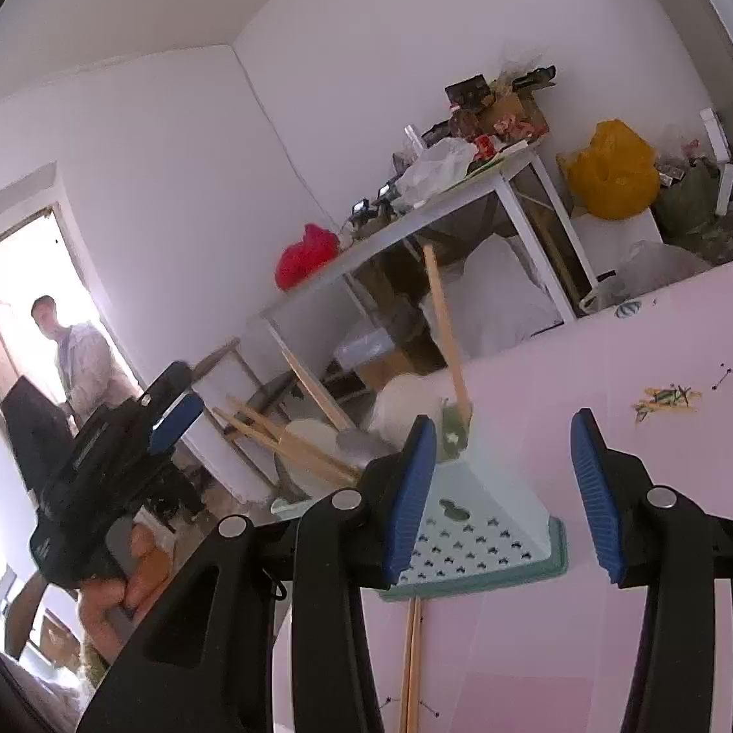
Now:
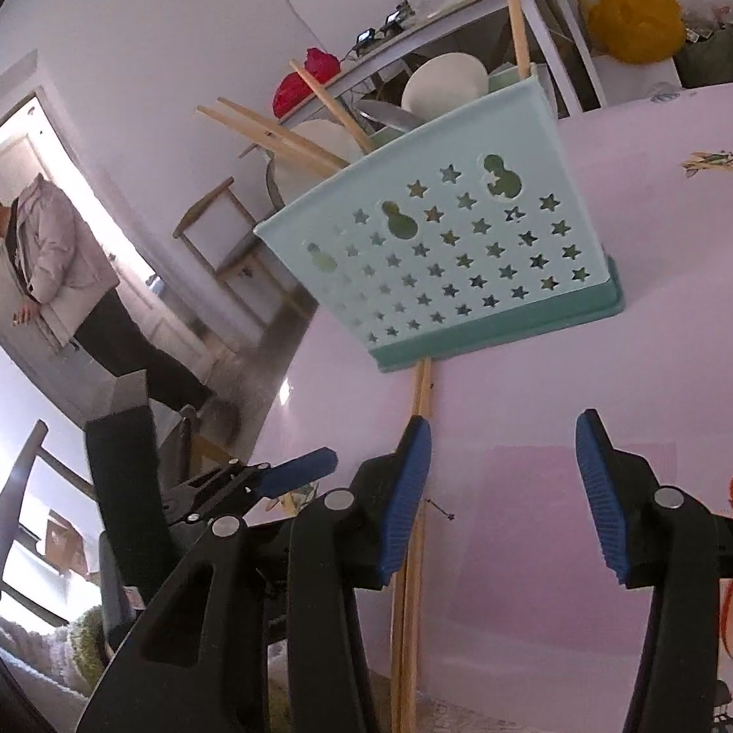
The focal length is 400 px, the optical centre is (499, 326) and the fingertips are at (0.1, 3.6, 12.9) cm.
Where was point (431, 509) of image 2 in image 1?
[422, 708]
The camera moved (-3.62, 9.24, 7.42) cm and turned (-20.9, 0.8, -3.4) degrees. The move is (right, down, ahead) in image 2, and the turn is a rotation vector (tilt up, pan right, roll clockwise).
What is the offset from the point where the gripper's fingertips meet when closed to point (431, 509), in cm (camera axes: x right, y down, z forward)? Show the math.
Match in image 1: (422, 708)
Lens distortion: too large to triangulate
Depth ≈ 20.0 cm
Right of the camera ≈ -3.7 cm
Down from the camera ≈ 10.0 cm
Offset = (right, down, depth) − fingertips = (-3.7, 10.0, 20.0) − (0.1, 3.6, 12.9) = (-3.8, 6.4, 7.1) cm
Would closing now pinch that exact spot? no
